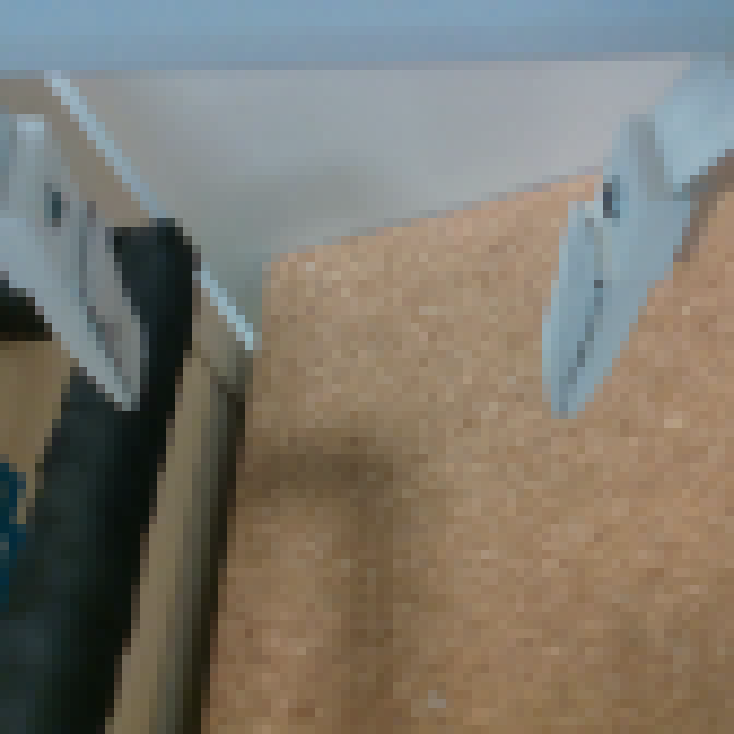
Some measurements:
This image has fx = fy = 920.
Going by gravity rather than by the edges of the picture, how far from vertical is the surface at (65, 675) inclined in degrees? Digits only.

32

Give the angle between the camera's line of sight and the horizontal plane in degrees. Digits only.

45

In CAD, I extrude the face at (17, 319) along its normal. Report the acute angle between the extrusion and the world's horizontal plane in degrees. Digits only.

8

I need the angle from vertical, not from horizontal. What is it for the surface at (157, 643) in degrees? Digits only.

2

